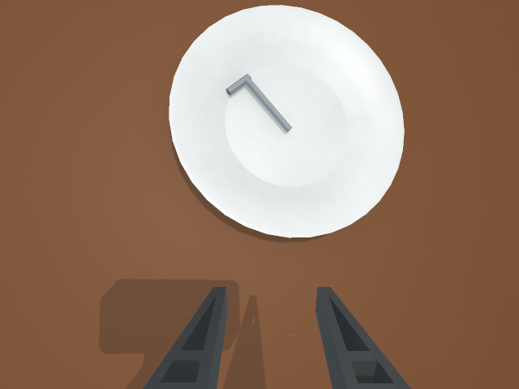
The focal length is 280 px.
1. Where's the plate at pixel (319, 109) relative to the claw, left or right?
right
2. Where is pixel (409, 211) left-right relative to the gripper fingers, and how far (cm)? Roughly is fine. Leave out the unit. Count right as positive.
+12
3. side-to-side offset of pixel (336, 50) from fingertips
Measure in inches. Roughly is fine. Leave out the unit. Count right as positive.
+2
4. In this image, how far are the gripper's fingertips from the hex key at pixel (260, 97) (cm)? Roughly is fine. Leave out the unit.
17
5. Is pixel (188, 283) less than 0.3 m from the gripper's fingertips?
Yep
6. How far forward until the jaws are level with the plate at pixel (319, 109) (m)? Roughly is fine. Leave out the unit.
0.17
